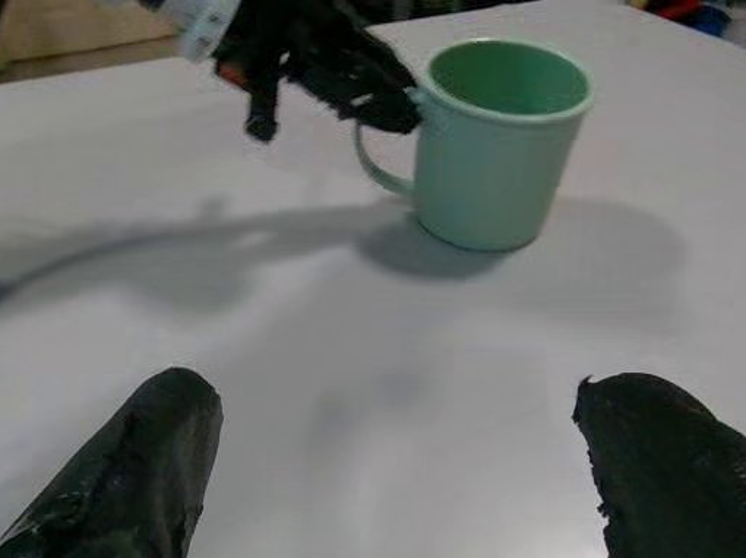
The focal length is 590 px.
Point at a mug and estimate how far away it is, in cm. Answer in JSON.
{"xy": [495, 145], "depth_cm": 27.9}
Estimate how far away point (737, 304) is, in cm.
30.0
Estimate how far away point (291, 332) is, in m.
0.285
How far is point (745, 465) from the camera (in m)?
0.066
